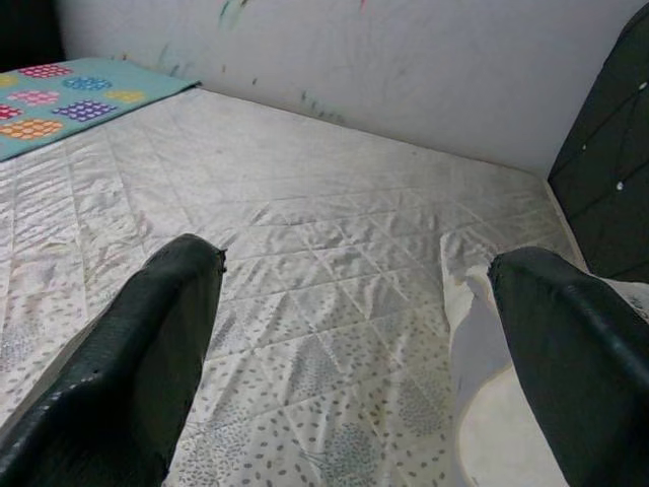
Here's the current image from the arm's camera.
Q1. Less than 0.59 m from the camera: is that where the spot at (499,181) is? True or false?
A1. False.

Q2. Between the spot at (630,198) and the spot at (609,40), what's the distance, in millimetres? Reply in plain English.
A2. The distance from the spot at (630,198) to the spot at (609,40) is 521 mm.

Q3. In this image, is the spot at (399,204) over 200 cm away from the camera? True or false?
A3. False.

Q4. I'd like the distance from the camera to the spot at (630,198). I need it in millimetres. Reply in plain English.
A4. The spot at (630,198) is at a depth of 799 mm.

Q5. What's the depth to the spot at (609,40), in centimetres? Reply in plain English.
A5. The estimated depth of the spot at (609,40) from the camera is 106 cm.

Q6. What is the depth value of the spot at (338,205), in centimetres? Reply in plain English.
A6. The z-distance from the camera to the spot at (338,205) is 93 cm.

